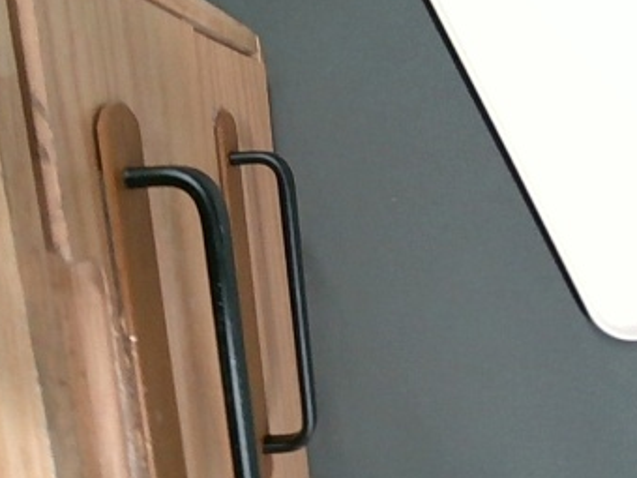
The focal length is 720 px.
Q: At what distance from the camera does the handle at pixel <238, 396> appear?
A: Approximately 249 mm
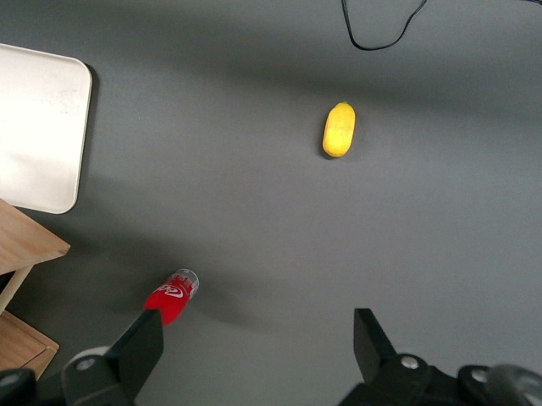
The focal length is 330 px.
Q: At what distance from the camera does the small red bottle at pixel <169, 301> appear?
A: Approximately 470 mm
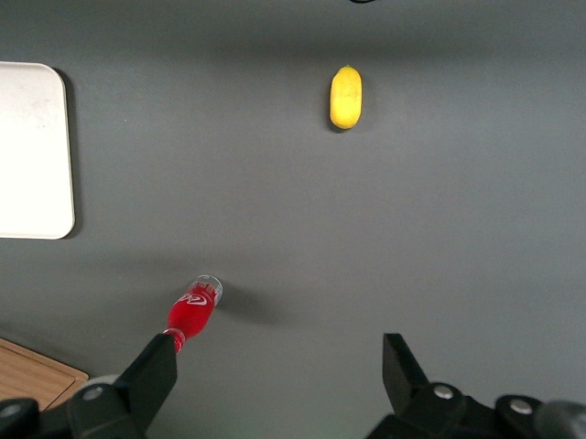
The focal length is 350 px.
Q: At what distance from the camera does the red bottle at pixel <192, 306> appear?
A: Approximately 480 mm
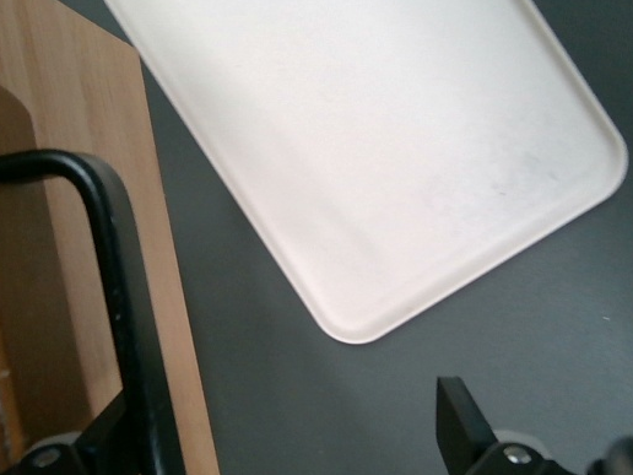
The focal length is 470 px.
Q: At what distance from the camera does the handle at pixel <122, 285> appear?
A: Approximately 121 mm
